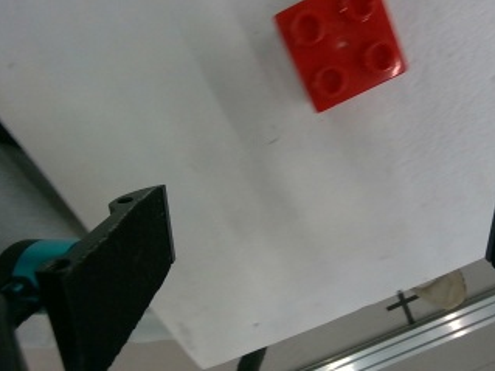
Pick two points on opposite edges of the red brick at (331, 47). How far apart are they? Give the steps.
Real span ≈ 3.1 cm
Edges: (295, 64), (389, 21)
Span in the image = √((389 − 295)² + (64 − 21)²) = 103 px
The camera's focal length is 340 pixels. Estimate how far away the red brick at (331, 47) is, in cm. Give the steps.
Depth = focal length × real span ÷ span in the image = 340 × 3.1 ÷ 103 = 10.2 cm
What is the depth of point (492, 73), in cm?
15.1
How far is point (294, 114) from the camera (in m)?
0.149
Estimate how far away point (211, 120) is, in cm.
14.8
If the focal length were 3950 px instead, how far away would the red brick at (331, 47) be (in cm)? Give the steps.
Depth = focal length × real span ÷ span in the image = 3950 × 3.1 ÷ 103 = 118.9 cm
